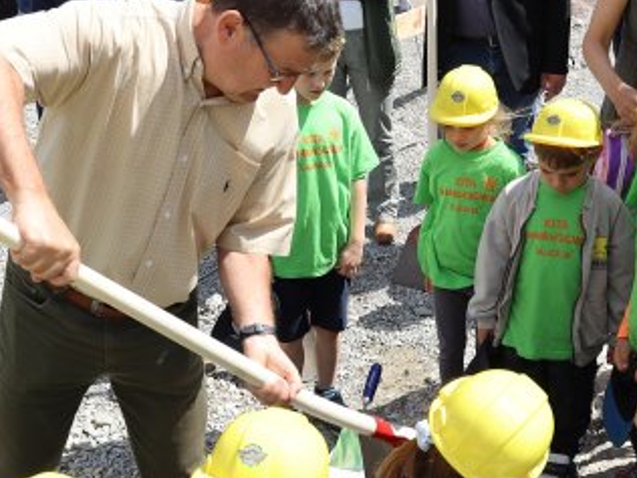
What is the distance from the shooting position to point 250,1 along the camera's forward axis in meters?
2.96

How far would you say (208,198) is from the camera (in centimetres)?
330

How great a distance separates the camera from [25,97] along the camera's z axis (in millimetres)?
2848

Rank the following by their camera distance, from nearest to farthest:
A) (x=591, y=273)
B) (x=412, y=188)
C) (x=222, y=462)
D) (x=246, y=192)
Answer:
(x=222, y=462)
(x=246, y=192)
(x=591, y=273)
(x=412, y=188)

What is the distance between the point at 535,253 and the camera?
4362mm

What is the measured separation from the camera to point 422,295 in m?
6.16

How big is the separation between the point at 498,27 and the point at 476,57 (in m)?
0.26

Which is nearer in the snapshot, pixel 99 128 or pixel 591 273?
pixel 99 128

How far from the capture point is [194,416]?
360cm

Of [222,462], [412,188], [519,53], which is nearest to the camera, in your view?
[222,462]

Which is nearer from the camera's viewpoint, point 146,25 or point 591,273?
point 146,25

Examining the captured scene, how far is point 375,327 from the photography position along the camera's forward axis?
5.86 metres

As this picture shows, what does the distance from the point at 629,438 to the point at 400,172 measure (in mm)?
3243

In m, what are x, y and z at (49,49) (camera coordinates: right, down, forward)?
(-0.66, -0.47, 2.92)

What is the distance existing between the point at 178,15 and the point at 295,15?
397 millimetres

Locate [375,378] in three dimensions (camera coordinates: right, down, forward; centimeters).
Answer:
(23, 57, 490)

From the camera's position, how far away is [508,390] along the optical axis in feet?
9.86

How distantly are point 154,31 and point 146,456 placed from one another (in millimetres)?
1308

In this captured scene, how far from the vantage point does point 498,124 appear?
16.2 feet

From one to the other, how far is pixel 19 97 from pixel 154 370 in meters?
0.99

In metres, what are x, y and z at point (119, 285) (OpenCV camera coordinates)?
(-0.52, 0.12, 3.12)

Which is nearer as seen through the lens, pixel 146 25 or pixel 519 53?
pixel 146 25

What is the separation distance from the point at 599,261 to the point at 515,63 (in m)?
1.82
